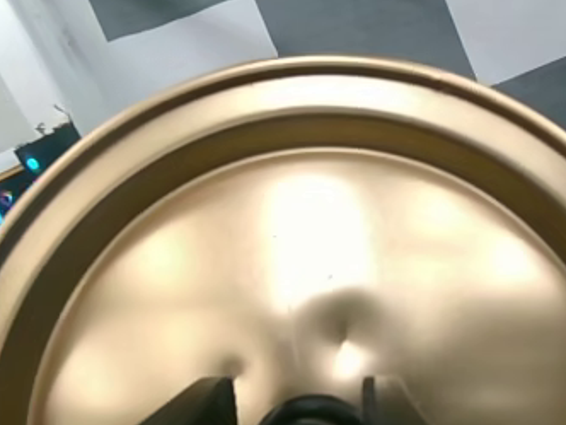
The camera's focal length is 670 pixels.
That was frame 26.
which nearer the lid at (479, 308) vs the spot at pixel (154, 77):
the lid at (479, 308)
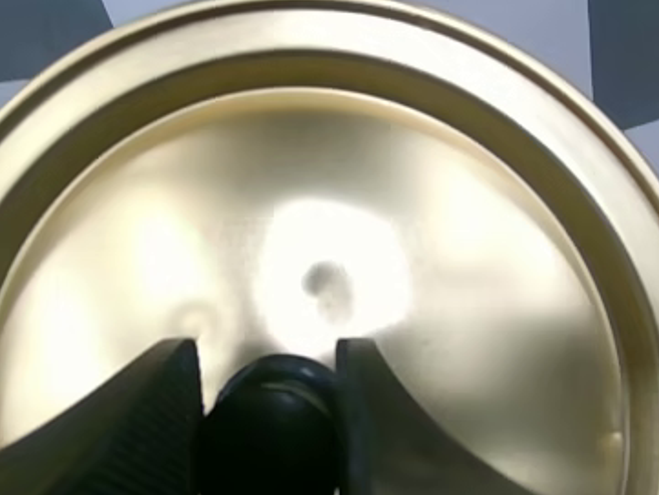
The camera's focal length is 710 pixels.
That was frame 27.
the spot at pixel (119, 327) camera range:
15.6 centimetres
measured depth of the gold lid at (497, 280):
14.8 centimetres
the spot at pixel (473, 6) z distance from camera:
45.6 centimetres
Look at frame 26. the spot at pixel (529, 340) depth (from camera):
14.4 centimetres
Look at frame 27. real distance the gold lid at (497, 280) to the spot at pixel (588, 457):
3.9 centimetres
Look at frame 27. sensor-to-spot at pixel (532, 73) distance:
14.0 centimetres
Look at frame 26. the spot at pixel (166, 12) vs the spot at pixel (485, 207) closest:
the spot at pixel (485, 207)
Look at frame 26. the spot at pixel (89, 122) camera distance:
67.4 centimetres
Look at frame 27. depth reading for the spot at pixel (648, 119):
53.6 centimetres
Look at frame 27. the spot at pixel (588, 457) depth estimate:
14.4 centimetres
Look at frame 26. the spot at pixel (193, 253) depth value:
16.2 centimetres
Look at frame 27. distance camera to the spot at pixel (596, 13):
46.9 centimetres
